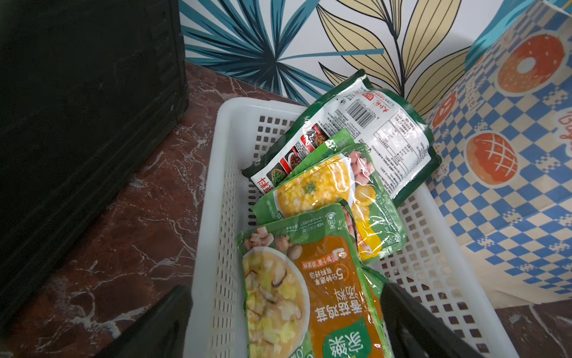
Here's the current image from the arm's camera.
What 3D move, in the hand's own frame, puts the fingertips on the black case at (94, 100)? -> Move 16.2 centimetres to the left, 6.7 centimetres up and 11.7 centimetres forward.
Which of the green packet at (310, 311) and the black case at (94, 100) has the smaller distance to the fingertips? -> The green packet — that one's closer.
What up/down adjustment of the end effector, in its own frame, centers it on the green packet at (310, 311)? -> The gripper should go 10.1 centimetres down.
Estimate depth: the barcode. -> The barcode sits about 25.0 centimetres away.
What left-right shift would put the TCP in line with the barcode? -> For the barcode: 9.6 centimetres to the right.
